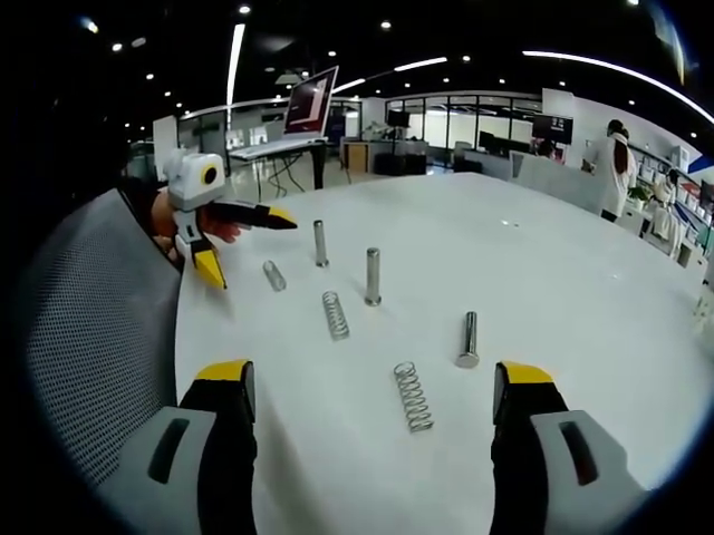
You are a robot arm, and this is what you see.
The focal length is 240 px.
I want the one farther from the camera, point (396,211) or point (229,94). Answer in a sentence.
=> For point (396,211) versus point (229,94), the deeper object is point (229,94).
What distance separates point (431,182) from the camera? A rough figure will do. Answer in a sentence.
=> From the viewpoint of this photo, point (431,182) is 801 mm away.
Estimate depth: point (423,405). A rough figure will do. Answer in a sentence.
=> Judging by eye, point (423,405) is 139 mm from the camera.
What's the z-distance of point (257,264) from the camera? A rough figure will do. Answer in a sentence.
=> The range from the camera to point (257,264) is 309 mm.
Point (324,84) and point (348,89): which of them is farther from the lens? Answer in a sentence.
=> Of point (324,84) and point (348,89), the camera is farther from point (348,89).
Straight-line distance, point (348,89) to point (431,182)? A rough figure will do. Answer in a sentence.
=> A string stretched from point (348,89) to point (431,182) would measure 5717 mm.
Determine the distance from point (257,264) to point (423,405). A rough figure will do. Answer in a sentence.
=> The 3D distance between point (257,264) and point (423,405) comes to 275 mm.
